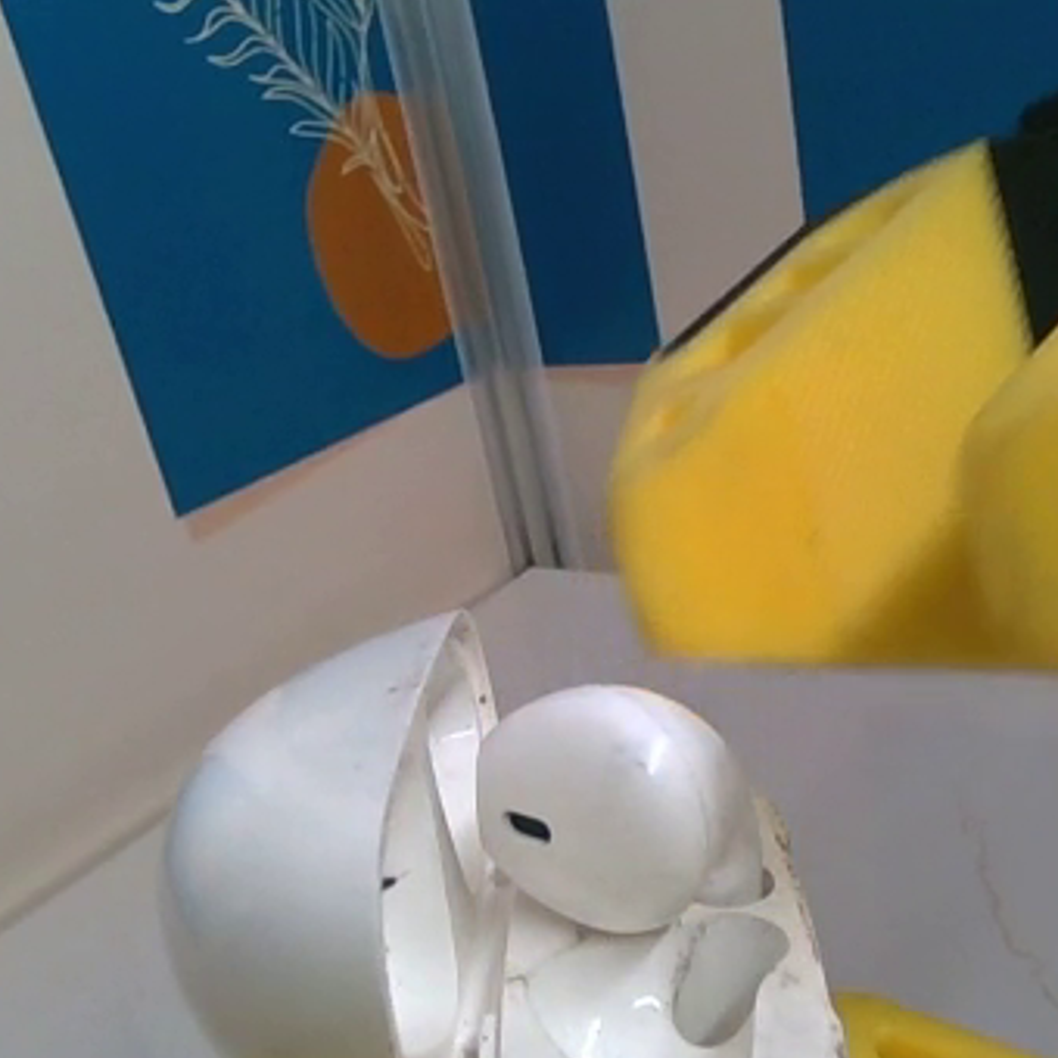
[INFO] the earbud est. width: 18 millimetres
[INFO] the earbud z-depth: 71 millimetres
[INFO] camera depth of the lid: 58 millimetres
[INFO] direct distance the lid near (334, 922)–the earbud near (620, 816): 19 millimetres
